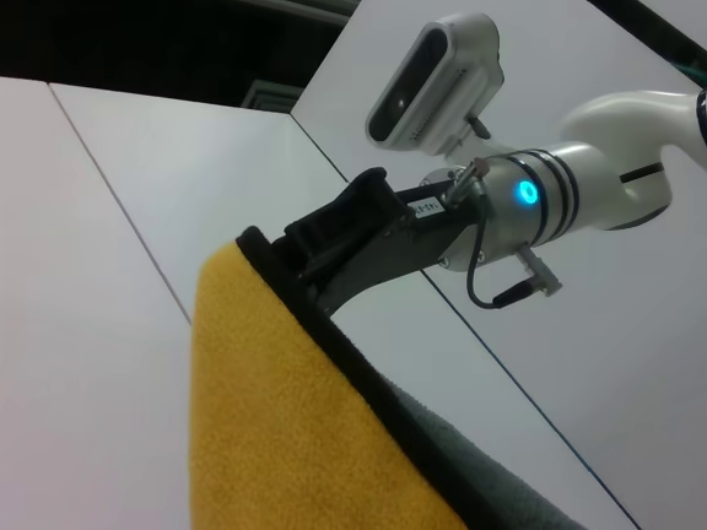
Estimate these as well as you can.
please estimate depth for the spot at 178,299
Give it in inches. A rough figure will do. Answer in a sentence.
From the look of it, the spot at 178,299 is 26 in from the camera.
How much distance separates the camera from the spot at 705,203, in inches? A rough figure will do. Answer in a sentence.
The distance between the lens and the spot at 705,203 is 29 in.
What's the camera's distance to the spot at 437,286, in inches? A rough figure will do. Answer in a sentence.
Seen from the camera, the spot at 437,286 lies at a depth of 35 in.
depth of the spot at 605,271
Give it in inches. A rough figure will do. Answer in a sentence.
The camera is separated from the spot at 605,271 by 31 in.
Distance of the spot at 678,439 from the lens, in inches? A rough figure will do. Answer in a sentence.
Along the camera's viewing axis, the spot at 678,439 is 30 in out.
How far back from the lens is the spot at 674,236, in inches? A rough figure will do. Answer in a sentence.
The spot at 674,236 appears at a camera distance of 30 in.
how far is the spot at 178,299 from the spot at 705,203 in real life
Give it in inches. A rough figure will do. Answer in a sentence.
The segment joining the spot at 705,203 and the spot at 178,299 has a length of 20 in.
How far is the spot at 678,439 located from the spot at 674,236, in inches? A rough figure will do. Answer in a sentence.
Measured in 3D, the distance from the spot at 678,439 to the spot at 674,236 is 8 in.
